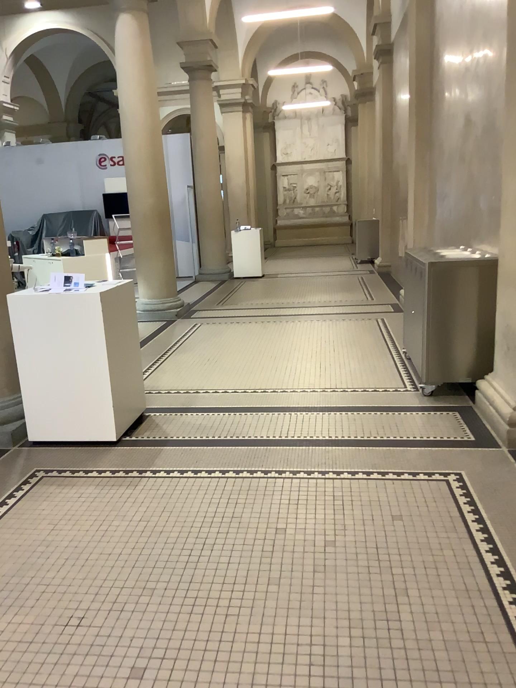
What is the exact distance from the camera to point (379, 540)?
98.3 inches

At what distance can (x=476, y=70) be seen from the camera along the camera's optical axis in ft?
14.4

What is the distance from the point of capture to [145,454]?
3527 millimetres

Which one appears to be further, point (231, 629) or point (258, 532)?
point (258, 532)

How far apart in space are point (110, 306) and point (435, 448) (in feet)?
7.12

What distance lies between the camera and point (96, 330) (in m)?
3.52

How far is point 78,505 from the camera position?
2.93 meters

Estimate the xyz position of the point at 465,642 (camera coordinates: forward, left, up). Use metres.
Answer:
(1.91, -0.70, -1.02)

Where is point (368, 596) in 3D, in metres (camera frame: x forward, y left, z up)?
(2.14, -0.42, -0.98)

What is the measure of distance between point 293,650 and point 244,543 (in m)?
0.66

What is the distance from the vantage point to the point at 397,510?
2727 mm

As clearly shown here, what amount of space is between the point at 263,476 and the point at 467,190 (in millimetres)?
3130

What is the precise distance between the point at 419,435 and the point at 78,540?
2.11m

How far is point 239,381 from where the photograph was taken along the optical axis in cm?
480

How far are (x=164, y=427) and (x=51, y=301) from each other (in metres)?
1.13

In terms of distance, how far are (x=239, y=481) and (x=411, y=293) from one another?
203cm

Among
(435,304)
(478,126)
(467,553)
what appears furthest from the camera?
(478,126)

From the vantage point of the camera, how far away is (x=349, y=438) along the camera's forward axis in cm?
362

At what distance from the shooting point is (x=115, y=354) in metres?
3.66

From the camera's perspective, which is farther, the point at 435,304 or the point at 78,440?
the point at 435,304

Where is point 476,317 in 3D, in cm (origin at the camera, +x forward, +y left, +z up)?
(406, -156, 14)

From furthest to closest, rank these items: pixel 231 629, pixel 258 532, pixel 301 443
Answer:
pixel 301 443, pixel 258 532, pixel 231 629

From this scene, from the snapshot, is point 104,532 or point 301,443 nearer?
point 104,532
